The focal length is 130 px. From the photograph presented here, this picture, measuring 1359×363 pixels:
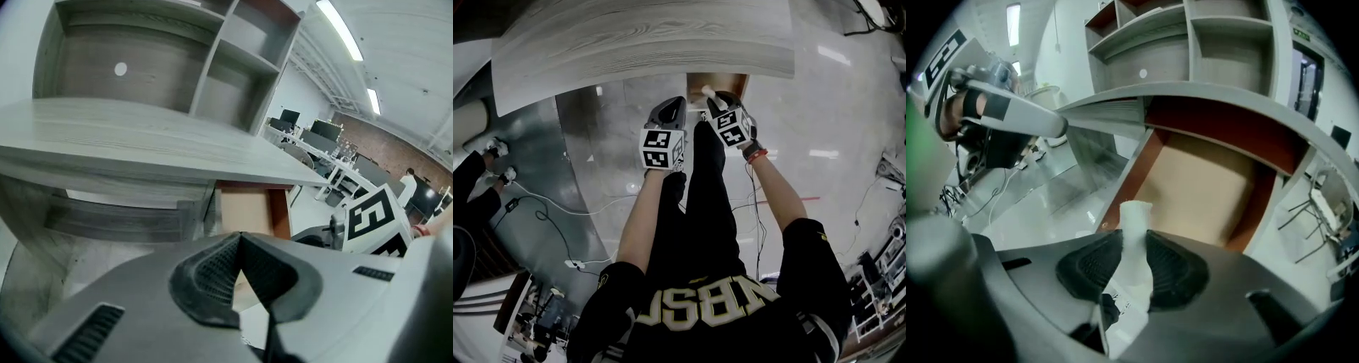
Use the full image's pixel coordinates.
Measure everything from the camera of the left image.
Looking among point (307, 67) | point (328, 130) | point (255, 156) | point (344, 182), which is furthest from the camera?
point (344, 182)

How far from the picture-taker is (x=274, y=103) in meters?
3.115

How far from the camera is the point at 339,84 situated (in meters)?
2.126

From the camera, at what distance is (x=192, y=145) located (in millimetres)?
181

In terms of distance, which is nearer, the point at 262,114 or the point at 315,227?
the point at 315,227

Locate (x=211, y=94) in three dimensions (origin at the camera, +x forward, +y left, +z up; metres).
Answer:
(0.447, 0.067, 0.347)

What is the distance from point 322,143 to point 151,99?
252.9cm

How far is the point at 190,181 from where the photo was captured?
18.7 centimetres

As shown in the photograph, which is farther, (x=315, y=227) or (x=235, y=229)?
(x=235, y=229)

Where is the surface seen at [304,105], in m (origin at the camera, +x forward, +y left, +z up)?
(3.337, -2.552, 2.497)

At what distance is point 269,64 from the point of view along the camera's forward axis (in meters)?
0.324

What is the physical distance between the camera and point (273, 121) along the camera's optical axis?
10.115 ft

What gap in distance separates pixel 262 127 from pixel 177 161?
389.2 centimetres

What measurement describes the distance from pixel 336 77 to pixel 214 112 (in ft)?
12.947

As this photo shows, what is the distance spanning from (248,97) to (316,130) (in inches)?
92.13

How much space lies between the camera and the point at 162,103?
0.415m

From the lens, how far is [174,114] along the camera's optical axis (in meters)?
0.359
